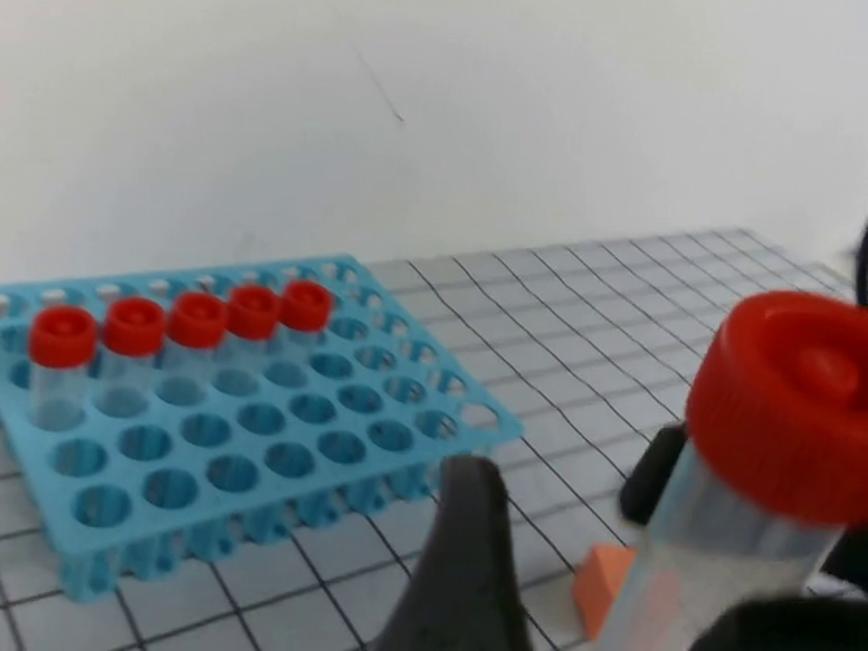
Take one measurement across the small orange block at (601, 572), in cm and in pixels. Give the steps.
True span ≈ 4.3 cm
Edges: (580, 617), (615, 544)
Apparent span = √((615 - 580)² + (617 - 544)²) = 81 px
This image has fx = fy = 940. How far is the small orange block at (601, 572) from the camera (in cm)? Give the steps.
Depth = focal length · true span / apparent span = 940 · 4.3 / 81 = 49.9 cm
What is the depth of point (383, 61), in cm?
65.8
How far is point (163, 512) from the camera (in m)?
0.432
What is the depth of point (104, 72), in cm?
55.7
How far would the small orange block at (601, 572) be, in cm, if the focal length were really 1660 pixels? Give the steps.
Depth = focal length · true span / apparent span = 1660 · 4.3 / 81 = 88.1 cm
